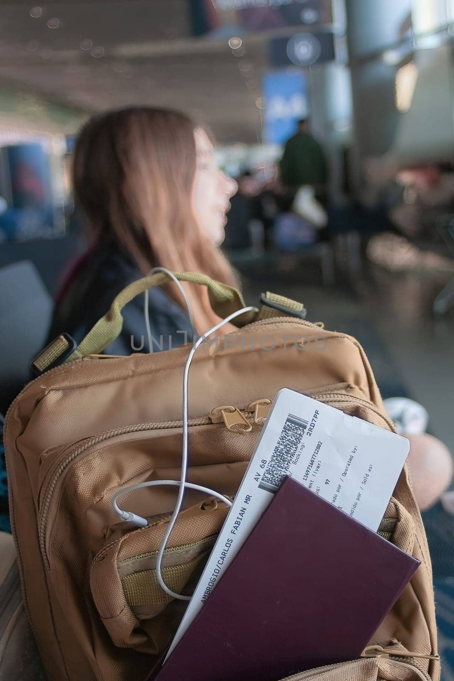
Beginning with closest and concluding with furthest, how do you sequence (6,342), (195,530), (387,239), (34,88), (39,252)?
(195,530)
(6,342)
(39,252)
(387,239)
(34,88)

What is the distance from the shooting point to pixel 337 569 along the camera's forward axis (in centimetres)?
54

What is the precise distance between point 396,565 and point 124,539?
24 centimetres

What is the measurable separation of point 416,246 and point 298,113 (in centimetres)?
585

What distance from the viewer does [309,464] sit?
54cm

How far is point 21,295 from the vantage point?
1.28 metres

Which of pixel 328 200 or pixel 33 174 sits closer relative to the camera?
pixel 33 174

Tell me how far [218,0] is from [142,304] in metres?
5.05

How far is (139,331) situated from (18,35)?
975 centimetres

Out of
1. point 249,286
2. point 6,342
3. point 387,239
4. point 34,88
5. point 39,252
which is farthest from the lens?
point 34,88

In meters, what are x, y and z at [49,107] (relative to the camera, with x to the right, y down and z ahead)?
(-4.67, -6.12, 16.05)

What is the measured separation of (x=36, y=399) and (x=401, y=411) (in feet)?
3.50

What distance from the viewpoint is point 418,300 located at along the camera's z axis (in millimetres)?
4008

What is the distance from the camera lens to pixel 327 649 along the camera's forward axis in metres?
0.57

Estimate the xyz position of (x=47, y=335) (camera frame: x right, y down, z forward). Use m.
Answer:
(-0.34, -0.01, 1.15)

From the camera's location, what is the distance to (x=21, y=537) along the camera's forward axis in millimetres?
672

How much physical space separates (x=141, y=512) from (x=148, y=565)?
7cm

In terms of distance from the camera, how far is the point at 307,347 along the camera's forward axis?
2.17 ft

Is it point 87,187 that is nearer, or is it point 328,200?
point 87,187

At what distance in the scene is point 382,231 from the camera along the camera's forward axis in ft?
16.0

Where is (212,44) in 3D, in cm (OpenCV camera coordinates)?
(-24, -501, 1036)

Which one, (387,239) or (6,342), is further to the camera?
(387,239)

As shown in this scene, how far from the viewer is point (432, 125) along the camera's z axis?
4887mm
